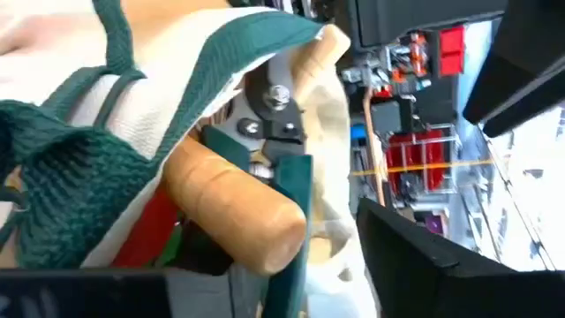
* **tool tip to the wooden tool handle at (x=250, y=217) (inches):** 2
